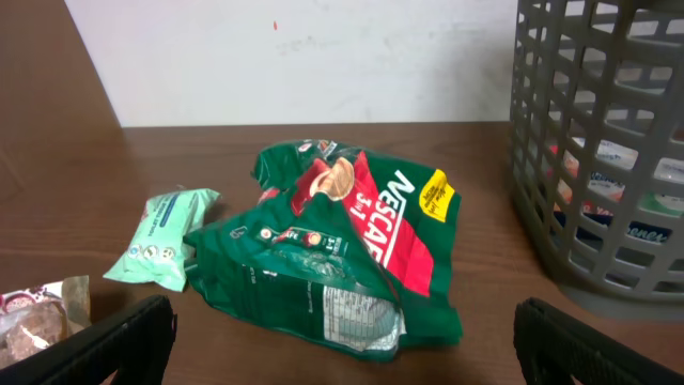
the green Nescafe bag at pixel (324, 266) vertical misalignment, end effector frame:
down by 2.9 inches
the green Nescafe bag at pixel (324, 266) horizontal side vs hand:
left
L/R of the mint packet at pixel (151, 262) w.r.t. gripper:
left
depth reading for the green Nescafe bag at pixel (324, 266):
9.2 inches
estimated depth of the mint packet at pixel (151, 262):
12.8 inches
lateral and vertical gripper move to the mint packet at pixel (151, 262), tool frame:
left by 7.2 inches / down by 5.1 inches
